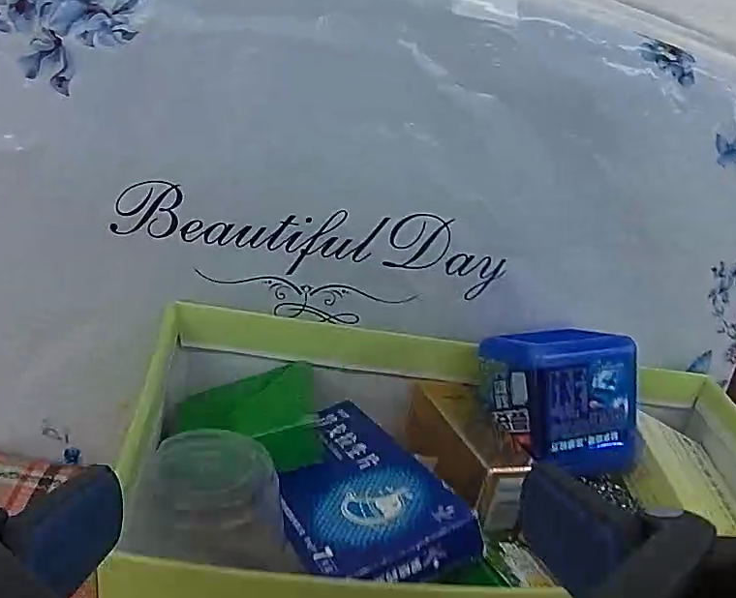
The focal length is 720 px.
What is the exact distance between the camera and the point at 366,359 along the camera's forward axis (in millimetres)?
326

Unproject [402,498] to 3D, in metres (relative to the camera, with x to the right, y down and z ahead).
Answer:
(0.012, 0.069, 0.242)

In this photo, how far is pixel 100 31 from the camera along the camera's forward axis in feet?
0.856

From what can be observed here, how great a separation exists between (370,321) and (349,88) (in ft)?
0.342

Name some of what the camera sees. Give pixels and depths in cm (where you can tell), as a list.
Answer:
- flat green packet (258, 403): 29.0 cm
- clear cup (214, 495)
- blue carton (379, 505): 24.2 cm
- blue cube tin (563, 394): 27.7 cm

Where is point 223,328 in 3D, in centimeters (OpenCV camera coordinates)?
(-6.4, 1.3, 31.4)

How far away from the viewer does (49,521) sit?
102mm

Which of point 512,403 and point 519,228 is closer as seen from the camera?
point 512,403

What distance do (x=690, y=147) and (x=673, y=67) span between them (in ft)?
0.128

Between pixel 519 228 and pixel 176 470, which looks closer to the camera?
pixel 176 470

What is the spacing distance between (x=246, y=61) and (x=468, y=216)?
0.378ft

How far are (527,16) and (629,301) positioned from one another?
0.145 metres

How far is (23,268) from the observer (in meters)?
0.293

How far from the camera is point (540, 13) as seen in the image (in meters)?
0.287

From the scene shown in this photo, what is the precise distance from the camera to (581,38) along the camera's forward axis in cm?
29.0

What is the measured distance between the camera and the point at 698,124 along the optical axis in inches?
12.19

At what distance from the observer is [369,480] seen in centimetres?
25.4

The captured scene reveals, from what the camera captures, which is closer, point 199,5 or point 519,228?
point 199,5
